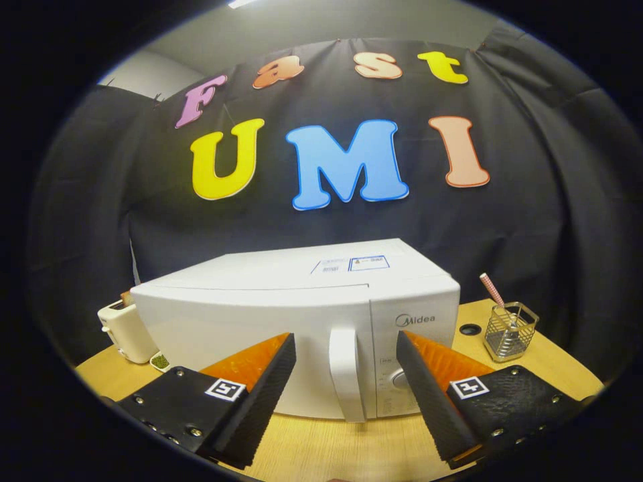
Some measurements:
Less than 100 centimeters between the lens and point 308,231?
Yes.

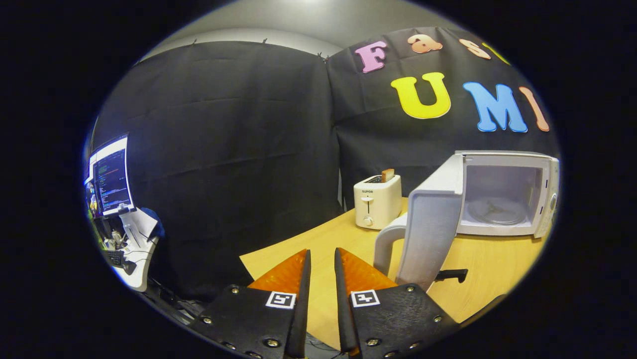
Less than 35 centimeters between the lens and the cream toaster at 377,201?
No.

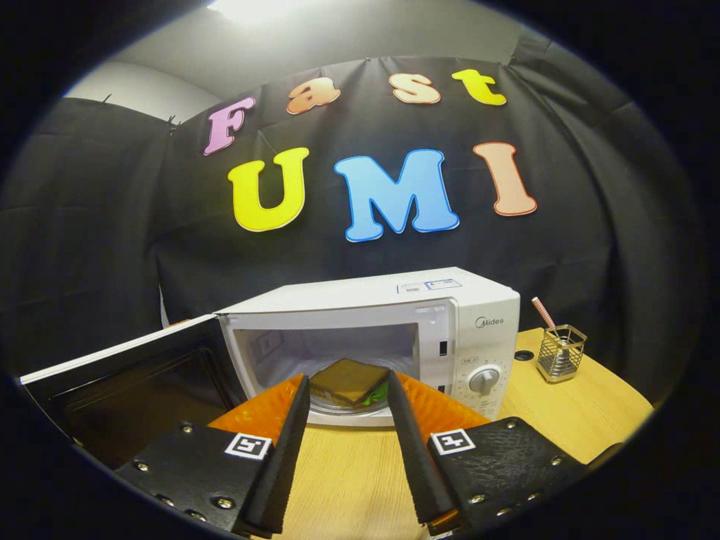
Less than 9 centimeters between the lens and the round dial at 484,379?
No.

